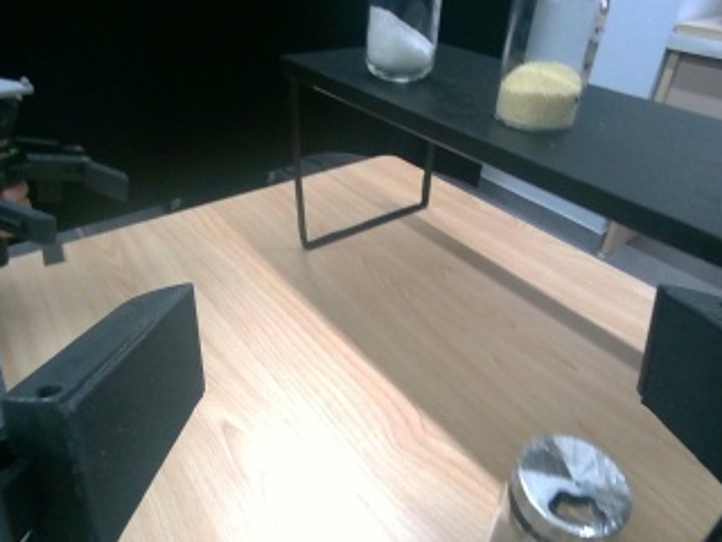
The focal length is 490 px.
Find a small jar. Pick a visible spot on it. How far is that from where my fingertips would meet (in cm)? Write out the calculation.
Where the fingertips would meet: pixel (415, 301), depth ~ 11.2 cm
Small jar: pixel (407, 57), depth ~ 42.5 cm
Forward = object depth - fingertip depth = 42.5 - 11.2 = 31.3 cm
Right of the fingertips ~ 1.8 cm
Down from the fingertips ~ -19.2 cm
Distance = sqrt(forward**2 + right**2 + down**2) = sqrt(31.3**2 + 1.8**2 + (-19.2)**2) = 36.8 cm
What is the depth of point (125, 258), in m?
0.632
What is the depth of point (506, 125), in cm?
35.6
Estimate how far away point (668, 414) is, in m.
0.087
